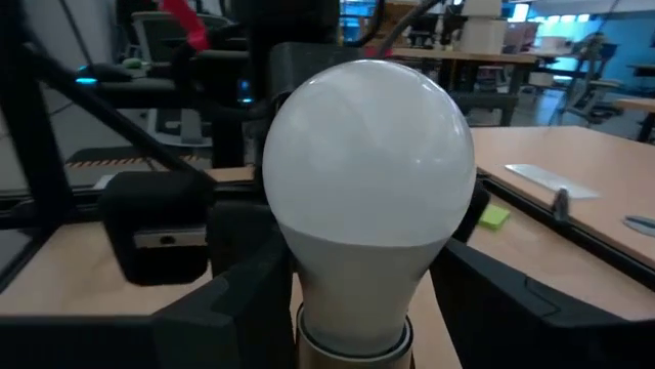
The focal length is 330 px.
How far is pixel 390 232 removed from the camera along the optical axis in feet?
0.252

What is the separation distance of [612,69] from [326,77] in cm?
554.2

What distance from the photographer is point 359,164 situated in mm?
75

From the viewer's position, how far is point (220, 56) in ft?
2.684

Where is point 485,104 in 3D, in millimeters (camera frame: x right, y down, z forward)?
(1191, -627, 2526)

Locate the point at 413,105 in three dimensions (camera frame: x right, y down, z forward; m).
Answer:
(0.020, -0.019, 0.077)

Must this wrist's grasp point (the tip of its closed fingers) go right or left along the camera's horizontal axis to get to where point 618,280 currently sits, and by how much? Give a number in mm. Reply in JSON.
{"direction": "right", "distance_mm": 352}

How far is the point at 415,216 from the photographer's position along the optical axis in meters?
0.076

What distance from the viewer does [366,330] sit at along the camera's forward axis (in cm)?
9.9

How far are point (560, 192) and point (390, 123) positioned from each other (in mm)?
602

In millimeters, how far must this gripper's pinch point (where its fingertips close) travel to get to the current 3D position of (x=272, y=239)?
29

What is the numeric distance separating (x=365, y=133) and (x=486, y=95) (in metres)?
2.786

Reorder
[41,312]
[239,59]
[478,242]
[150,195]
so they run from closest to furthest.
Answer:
1. [150,195]
2. [41,312]
3. [478,242]
4. [239,59]

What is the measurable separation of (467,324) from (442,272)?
1.6 cm

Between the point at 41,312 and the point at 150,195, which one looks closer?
the point at 150,195

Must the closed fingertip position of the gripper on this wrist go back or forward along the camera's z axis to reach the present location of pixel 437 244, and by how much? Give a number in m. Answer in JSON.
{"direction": "back", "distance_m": 0.028}

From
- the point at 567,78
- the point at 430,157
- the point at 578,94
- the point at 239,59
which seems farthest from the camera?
the point at 567,78

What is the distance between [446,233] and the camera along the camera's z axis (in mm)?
81

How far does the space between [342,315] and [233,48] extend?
34.31 inches

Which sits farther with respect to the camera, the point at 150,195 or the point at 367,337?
the point at 150,195

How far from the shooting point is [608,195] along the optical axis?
0.653 meters

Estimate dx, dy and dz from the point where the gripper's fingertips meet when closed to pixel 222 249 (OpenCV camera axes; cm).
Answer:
(-5.5, 0.8, 3.0)

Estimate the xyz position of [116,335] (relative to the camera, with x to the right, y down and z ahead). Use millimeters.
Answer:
(-23, 16, 36)

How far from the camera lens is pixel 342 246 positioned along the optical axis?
0.079 m

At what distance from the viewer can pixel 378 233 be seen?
7.7cm

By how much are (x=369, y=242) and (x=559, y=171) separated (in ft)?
2.840

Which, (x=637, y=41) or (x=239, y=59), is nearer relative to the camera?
(x=239, y=59)
